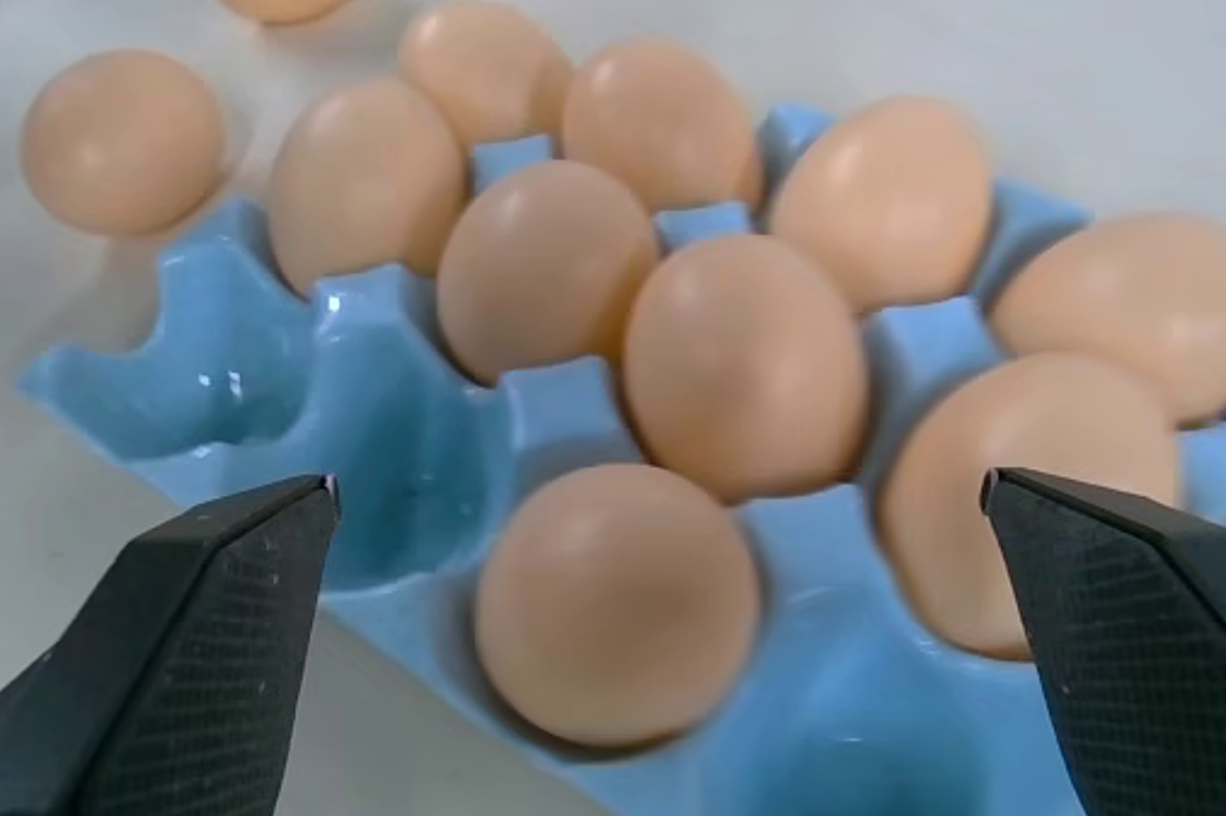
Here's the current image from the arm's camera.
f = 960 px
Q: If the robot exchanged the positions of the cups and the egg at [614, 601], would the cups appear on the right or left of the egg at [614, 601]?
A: right
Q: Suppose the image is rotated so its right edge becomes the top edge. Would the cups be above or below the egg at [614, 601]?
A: below
